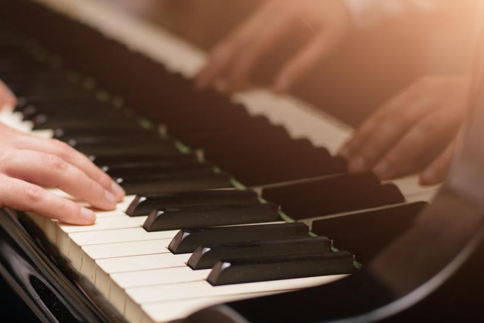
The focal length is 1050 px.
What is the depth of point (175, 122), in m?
0.964
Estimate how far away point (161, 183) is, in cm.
82.1
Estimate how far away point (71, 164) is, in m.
0.778
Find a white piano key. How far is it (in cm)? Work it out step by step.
Position in the image: (221, 290)
Opposite edges: (128, 293), (343, 276)
Apparent size = √((343 - 128)² + (293 - 276)²) = 216 px
Physical size ≈ 13.5 cm
Depth = focal length × physical size / apparent size = 1050 × 13.5 / 216 = 65.6 cm
